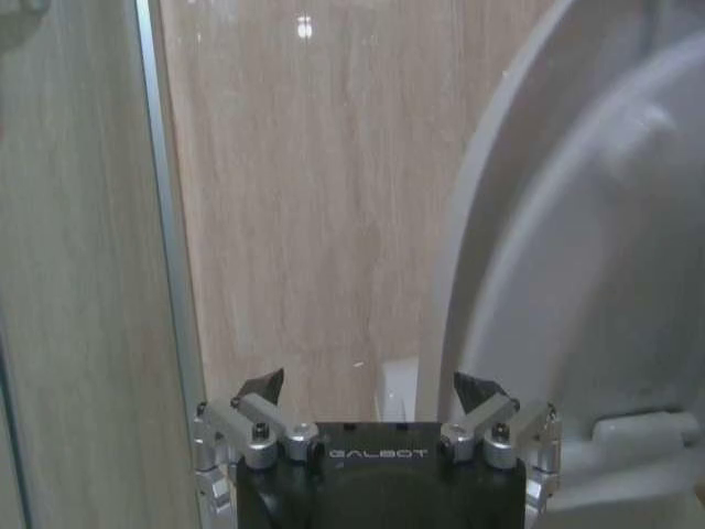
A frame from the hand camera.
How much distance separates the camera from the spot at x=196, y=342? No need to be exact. 75 centimetres.
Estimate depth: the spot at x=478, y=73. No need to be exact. 73 centimetres.
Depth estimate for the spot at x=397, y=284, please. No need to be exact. 76 centimetres.
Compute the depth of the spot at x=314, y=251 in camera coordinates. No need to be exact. 75 centimetres.
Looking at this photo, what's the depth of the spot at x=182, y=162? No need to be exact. 72 centimetres.
